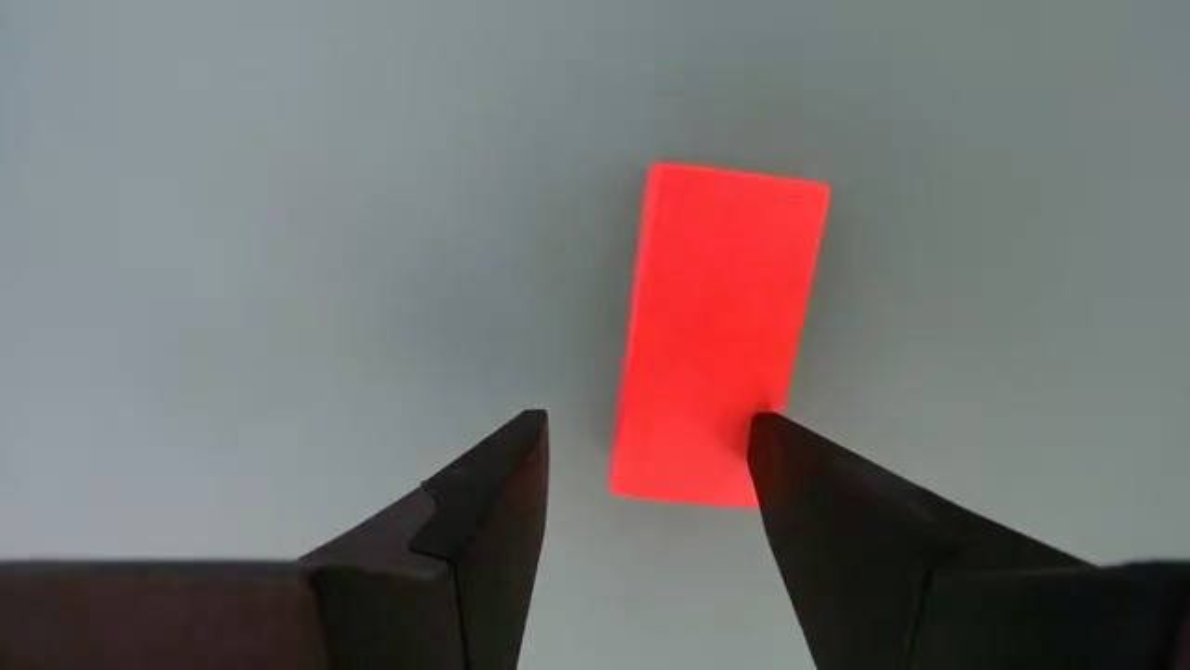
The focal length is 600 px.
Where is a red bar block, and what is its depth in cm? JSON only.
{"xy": [722, 335], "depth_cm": 11.2}
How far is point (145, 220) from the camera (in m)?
0.126
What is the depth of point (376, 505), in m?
0.139
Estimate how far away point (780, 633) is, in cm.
14.8
